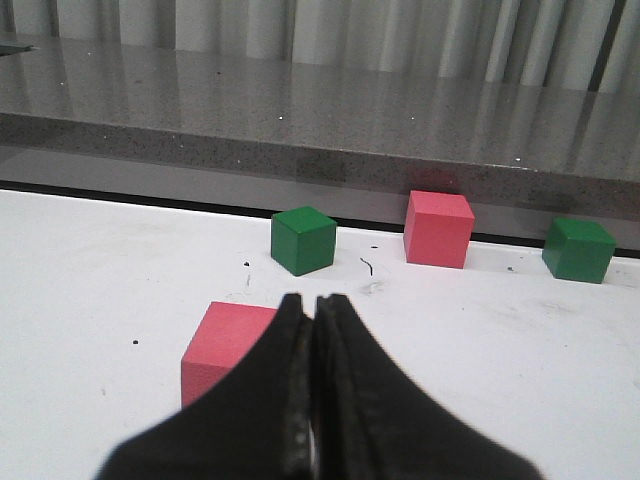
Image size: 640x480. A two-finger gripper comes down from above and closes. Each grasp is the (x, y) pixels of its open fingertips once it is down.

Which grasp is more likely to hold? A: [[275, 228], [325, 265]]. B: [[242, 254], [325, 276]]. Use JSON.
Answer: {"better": "A", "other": "slips"}

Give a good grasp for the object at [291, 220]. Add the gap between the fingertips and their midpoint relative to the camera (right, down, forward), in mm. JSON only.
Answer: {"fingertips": [[264, 235], [341, 256]], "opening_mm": 87, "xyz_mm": [-20, 29, 500]}

